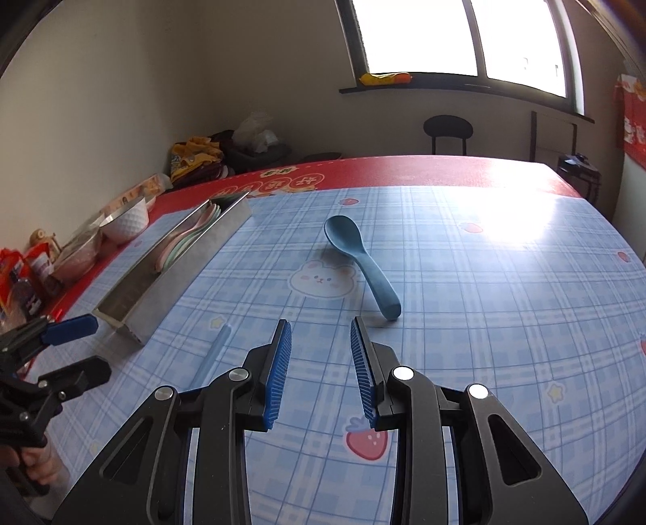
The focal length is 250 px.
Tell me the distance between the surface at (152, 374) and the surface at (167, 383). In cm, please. 2.5
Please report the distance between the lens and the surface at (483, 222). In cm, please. 25.8
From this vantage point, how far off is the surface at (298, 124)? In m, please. 1.165
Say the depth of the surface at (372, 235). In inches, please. 11.0
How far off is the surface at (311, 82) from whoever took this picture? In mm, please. 1008
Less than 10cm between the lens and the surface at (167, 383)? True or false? False
